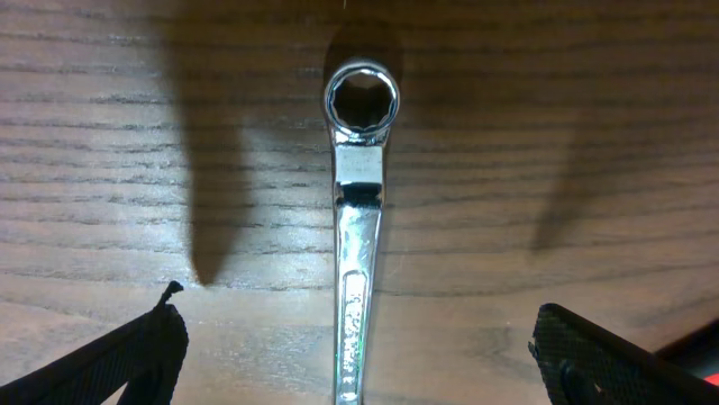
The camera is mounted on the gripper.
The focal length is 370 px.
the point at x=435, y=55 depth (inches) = 3.0
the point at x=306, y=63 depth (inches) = 3.0
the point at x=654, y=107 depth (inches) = 3.3
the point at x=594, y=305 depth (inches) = 4.7
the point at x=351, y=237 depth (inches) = 3.3
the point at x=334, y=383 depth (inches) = 5.1
